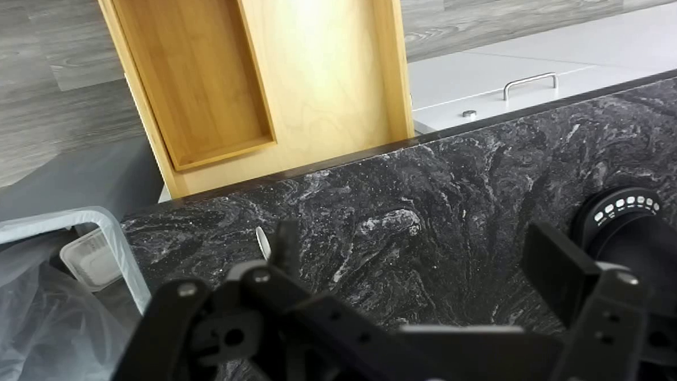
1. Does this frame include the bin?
Yep
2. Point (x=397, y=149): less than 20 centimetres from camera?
Nope
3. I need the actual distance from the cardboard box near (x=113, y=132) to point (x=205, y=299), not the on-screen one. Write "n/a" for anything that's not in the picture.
n/a
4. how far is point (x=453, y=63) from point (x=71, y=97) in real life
roughly 110.9 centimetres
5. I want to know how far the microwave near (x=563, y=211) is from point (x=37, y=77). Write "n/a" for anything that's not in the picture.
n/a
